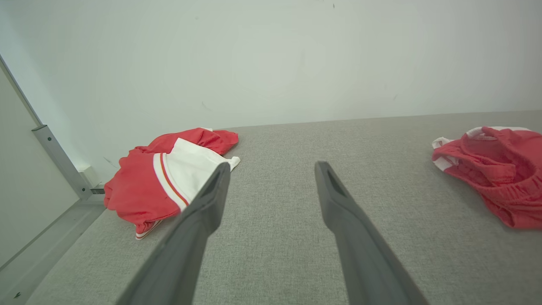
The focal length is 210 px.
Is the metal rail seen at 57,158 nearer the camera than the crumpled red-and-white garment seen at 140,192, or is it the reverse?
[a] the crumpled red-and-white garment
[b] the metal rail
a
What is the distance between the camera and point 465,293?
[a] 10.6 in
[b] 6.3 in
b
What distance separates point 63,199 from the camera?
[a] 61.2 in
[b] 28.8 in
b
How much distance separates the camera from point 269,219?
[a] 5.9 in
[b] 9.7 in
b
how far is the metal rail seen at 57,158 from point 63,199 in real life
[a] 6.0 in
[b] 12.1 in
[c] 24.6 in
[d] 2.9 in
a
Point 114,274 or point 412,192: which one is nearer the camera?
[a] point 412,192
[b] point 114,274
b
